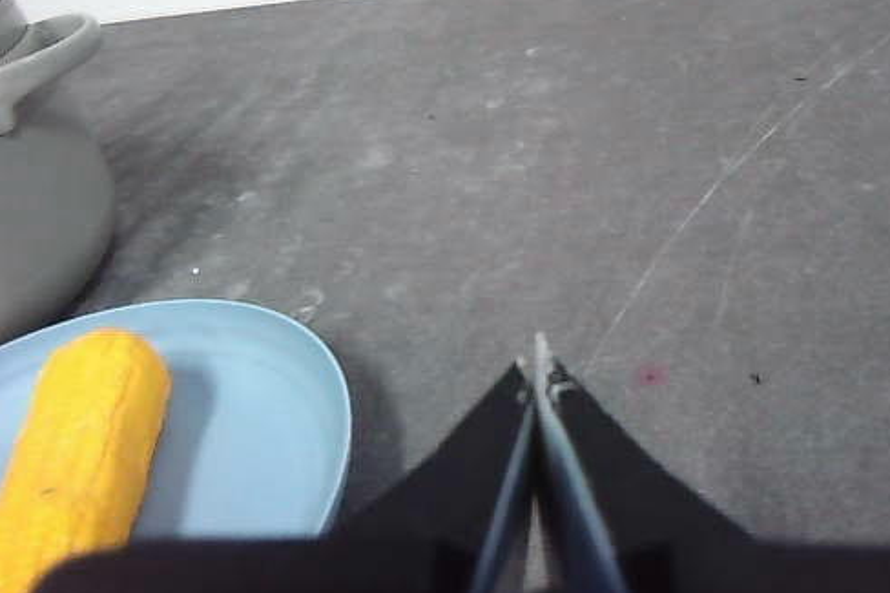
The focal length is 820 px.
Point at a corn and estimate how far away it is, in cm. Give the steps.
Location: (72, 489)
Edge pixels: (4, 479), (130, 527)
Size in pixels = √((130 - 4)² + (527 - 479)²) = 135 px
Physical size ≈ 4.0 cm
Distance = focal length × physical size / size in pixels = 820 × 4.0 / 135 = 24.3 cm
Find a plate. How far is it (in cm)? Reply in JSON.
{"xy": [254, 444], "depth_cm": 29.5}
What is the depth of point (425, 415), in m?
0.30
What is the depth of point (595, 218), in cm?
39.4
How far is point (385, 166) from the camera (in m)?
0.47
